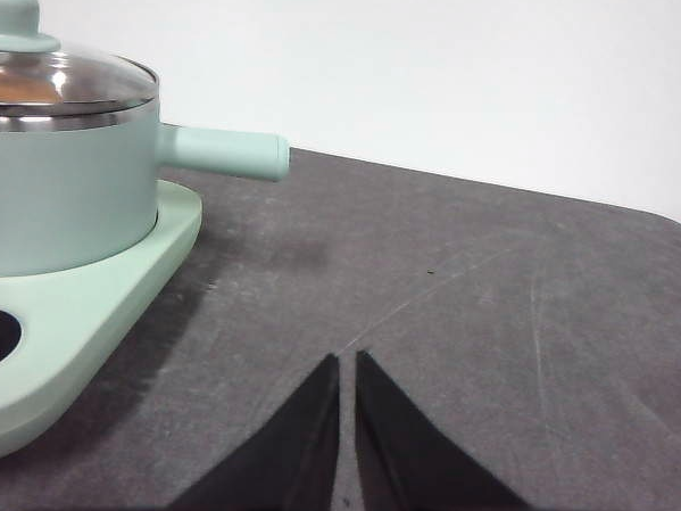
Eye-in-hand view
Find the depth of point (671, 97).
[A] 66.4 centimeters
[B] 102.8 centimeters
[A]
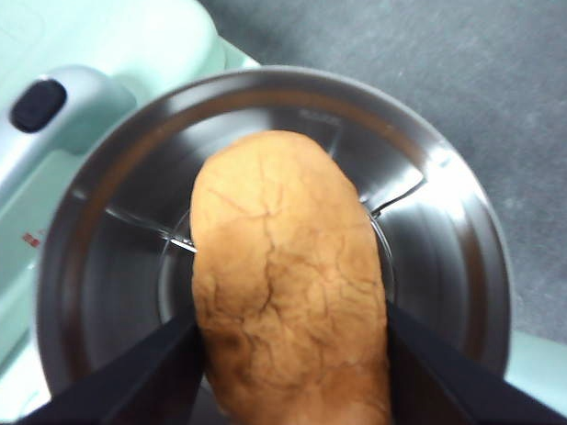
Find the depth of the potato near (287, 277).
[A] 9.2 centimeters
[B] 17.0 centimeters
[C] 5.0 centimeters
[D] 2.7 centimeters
[A]
